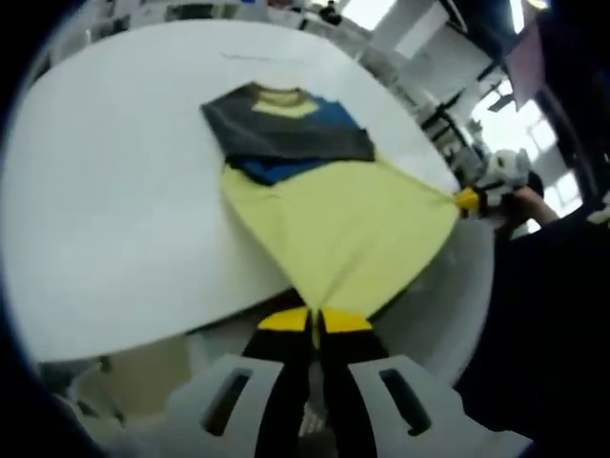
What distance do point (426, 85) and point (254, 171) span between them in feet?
16.695

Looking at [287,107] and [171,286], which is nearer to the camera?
[171,286]

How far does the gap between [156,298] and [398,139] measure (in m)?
0.653

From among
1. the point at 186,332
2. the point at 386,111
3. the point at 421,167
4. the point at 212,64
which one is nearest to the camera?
the point at 186,332

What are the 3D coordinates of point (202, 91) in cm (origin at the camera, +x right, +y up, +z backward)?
(-21.2, 25.3, -28.6)

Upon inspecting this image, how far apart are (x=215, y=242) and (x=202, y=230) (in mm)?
21

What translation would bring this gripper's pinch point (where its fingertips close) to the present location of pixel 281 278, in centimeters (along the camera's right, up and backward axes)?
(-3.3, -1.1, -9.7)

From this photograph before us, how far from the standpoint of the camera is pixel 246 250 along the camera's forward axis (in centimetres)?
21.6

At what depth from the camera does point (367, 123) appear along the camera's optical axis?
484 mm

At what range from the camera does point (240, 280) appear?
20.1 centimetres

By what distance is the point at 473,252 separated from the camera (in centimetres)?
22.6

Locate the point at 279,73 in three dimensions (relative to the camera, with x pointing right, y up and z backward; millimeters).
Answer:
(-87, 390, -422)

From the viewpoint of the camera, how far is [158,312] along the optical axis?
14.5cm

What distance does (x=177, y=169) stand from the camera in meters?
0.213

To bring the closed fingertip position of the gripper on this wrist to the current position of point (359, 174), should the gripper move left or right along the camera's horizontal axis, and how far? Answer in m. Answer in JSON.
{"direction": "right", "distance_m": 0.077}

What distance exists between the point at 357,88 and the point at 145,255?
2.496 feet

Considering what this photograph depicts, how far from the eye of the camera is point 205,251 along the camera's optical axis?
0.640 ft

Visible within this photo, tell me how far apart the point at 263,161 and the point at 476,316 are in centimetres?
31.7

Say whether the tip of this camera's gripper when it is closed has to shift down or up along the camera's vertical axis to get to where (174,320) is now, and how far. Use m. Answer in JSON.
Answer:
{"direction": "down", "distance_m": 0.045}

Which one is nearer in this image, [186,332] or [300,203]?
[186,332]

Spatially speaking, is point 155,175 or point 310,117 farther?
point 310,117

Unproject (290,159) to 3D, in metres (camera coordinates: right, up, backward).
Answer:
(-0.032, 0.089, -0.274)

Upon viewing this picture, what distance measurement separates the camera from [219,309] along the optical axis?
6.98 inches

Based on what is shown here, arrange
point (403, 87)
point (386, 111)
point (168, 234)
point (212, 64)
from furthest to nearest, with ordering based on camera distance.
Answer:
point (403, 87) → point (386, 111) → point (212, 64) → point (168, 234)

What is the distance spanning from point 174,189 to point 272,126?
18.3cm

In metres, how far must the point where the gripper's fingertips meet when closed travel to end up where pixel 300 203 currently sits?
0.130

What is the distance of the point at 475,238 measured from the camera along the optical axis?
0.247m
